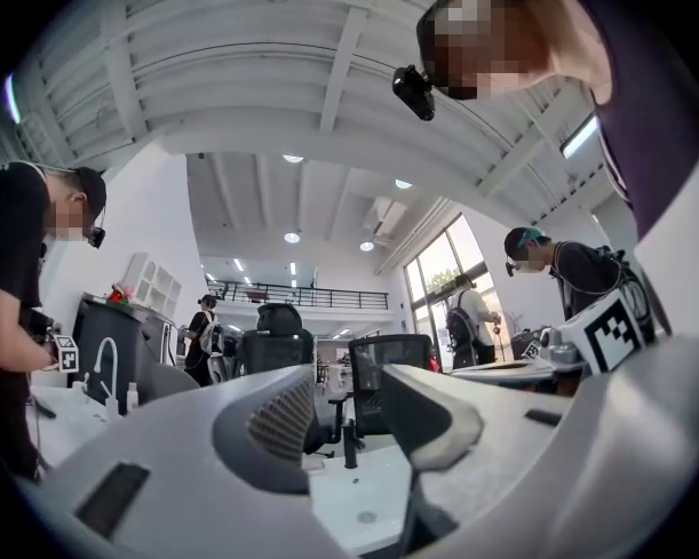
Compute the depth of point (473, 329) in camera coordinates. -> Approx. 5.0 feet
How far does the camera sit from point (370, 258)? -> Approx. 24.5 feet
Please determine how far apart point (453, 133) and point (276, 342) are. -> Approx. 7.2 feet
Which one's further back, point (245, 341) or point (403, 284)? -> Point (403, 284)
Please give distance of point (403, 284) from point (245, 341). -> Approx. 20.5 feet
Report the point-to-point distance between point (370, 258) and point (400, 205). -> Approx. 9.6 feet
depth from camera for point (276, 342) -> Approx. 2.7 feet
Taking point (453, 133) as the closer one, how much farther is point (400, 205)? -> Approx. 12.6 feet
